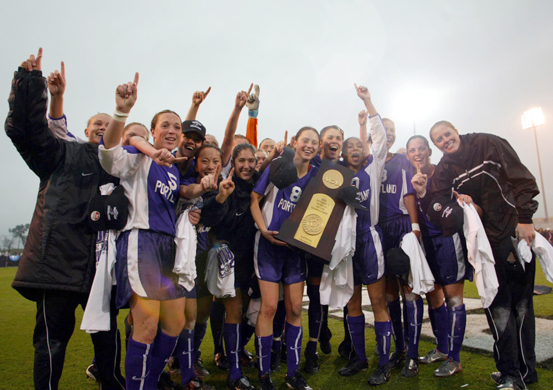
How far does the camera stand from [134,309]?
2391 mm

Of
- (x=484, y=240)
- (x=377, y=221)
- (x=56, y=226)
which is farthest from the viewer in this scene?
(x=377, y=221)

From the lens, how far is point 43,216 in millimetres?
2447

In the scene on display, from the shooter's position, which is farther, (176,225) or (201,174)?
(201,174)

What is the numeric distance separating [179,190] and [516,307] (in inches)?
128

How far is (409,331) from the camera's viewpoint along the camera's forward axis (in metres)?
3.44

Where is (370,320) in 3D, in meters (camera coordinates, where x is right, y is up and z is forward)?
(1.59, -2.11, 5.48)

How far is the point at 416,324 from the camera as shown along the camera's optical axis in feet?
11.2

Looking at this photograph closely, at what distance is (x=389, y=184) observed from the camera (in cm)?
386

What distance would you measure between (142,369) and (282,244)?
158 cm

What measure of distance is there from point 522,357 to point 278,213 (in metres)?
2.54

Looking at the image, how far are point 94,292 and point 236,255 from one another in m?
1.47

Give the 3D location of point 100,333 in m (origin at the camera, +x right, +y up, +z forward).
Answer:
(-1.43, -1.13, 2.66)

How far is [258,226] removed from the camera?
3361 millimetres

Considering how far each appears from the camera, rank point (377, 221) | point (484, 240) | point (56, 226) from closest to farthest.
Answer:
point (56, 226) → point (484, 240) → point (377, 221)

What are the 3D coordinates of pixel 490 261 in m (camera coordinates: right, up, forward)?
(1.94, -0.61, 2.96)

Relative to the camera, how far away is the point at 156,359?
263 cm

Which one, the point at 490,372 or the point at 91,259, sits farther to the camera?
the point at 490,372

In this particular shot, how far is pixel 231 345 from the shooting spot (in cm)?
324

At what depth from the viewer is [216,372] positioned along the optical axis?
3682mm

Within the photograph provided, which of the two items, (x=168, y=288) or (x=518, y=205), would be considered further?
(x=518, y=205)

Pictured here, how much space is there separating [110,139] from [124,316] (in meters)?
5.95

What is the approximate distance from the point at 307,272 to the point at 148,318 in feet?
6.36
